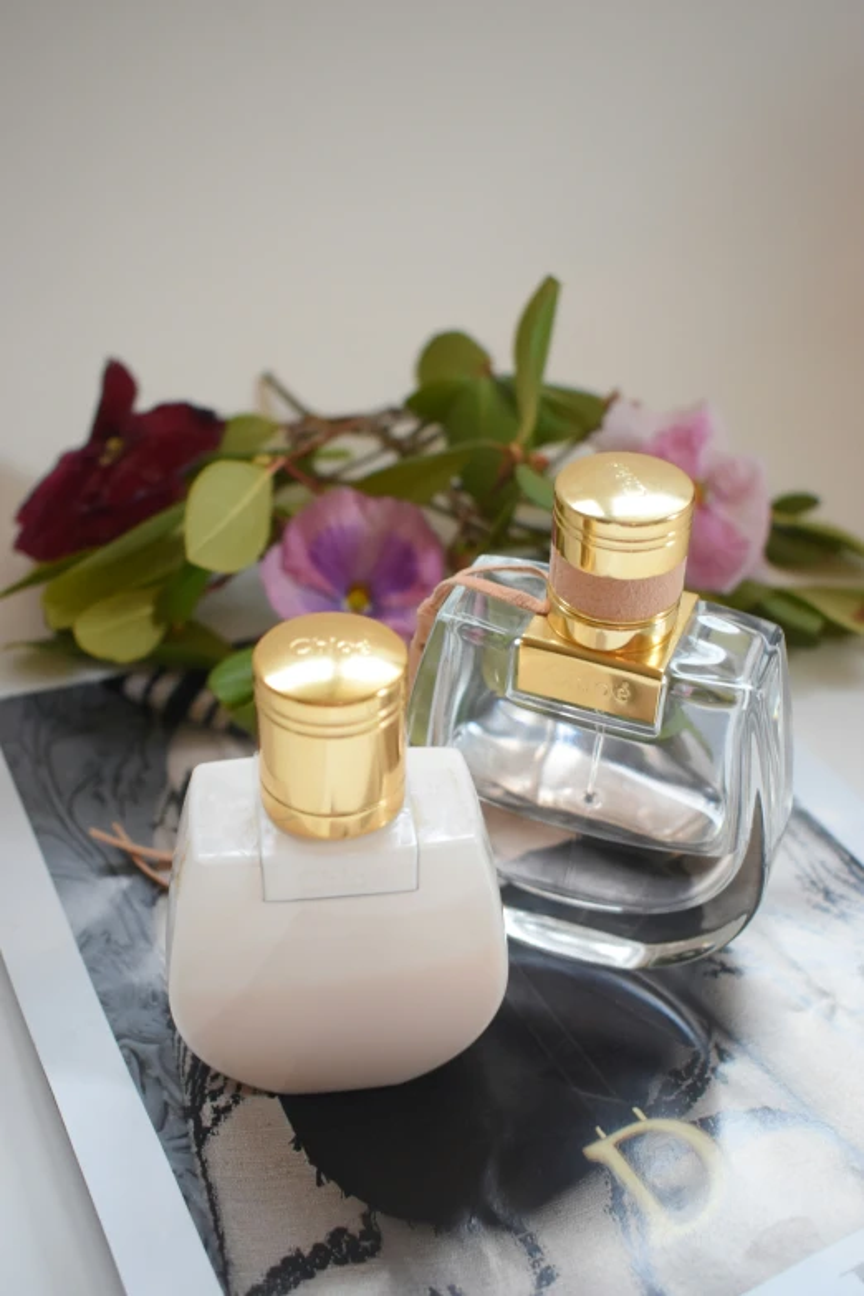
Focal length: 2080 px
Query: How far would I have to move to get from the dark red flower @ (115, 472) to the spot at pixel (742, 831) in a straight line, in cm? Just the number.
Result: 18.4
Query: Estimate the real-world distance between the white perfume bottle @ (333, 881) and the clear glass perfume bottle @ (618, 727). In cm, please. Just the number.
Result: 7.1
Query: From this vantage point, how far off is the dark red flower @ (115, 472), in cm? Just the number.
Result: 51.0
Query: 20 centimeters — is the clear glass perfume bottle @ (618, 727) closer than that to the camera?
Result: No
Query: I'm checking: the gold bottle cap @ (331, 724) further than 70 centimeters from the camera?
Result: No
Query: Given 30 centimeters, is the white perfume bottle @ (333, 881) nearer the camera than that?
Result: No
